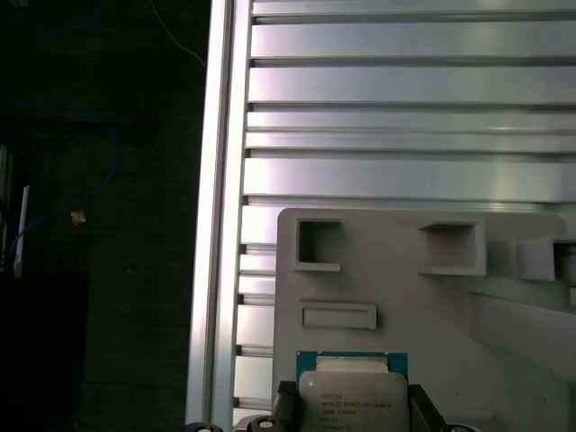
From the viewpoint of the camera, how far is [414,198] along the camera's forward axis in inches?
10.93

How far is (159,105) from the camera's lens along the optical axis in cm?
114.3

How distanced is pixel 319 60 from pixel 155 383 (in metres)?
1.050

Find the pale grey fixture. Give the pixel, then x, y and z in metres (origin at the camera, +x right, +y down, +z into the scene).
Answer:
[378,271], at (0.069, 0.039, 0.268)

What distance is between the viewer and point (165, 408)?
1.027m

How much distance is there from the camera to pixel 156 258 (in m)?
1.084

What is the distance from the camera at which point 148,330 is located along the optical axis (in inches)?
41.71

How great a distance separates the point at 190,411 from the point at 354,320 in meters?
0.146

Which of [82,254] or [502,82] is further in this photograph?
[82,254]

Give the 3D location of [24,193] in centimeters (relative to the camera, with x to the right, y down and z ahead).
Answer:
(-76.5, -7.5, 102.6)

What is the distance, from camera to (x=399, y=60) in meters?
0.291

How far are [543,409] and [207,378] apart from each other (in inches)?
9.72

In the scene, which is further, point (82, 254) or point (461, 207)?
point (82, 254)

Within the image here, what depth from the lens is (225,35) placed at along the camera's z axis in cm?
30.1

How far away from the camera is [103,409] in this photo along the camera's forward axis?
3.413 feet

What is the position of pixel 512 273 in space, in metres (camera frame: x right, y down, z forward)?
(0.166, 0.039, 0.260)

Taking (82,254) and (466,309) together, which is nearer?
(466,309)

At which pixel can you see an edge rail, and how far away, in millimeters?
(220, 224), 289 millimeters

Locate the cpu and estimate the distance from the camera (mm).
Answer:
[353,403], 119 mm

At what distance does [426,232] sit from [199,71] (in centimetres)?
108.4
